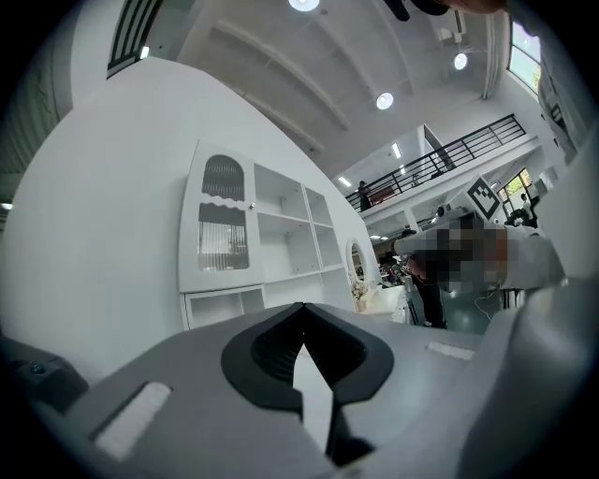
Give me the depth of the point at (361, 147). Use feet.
14.2
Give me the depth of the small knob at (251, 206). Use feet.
1.9
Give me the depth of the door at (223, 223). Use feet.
1.6
